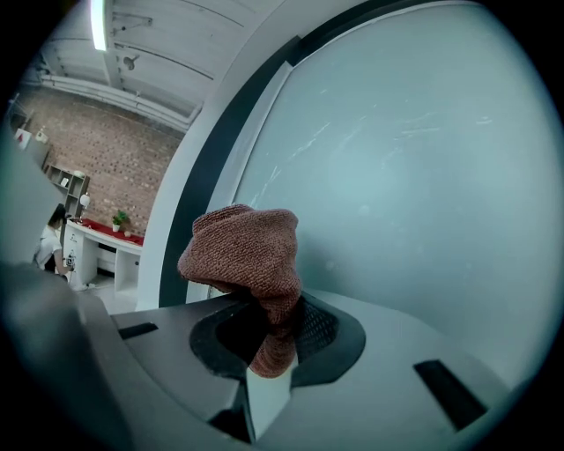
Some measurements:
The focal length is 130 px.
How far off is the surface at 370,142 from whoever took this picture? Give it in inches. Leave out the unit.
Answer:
3.7
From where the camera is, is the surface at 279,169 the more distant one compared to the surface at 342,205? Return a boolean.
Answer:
True
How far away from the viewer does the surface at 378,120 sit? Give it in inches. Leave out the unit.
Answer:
3.5
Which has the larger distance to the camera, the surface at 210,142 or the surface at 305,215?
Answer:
surface at 210,142
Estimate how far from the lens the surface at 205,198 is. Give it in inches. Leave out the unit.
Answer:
10.9
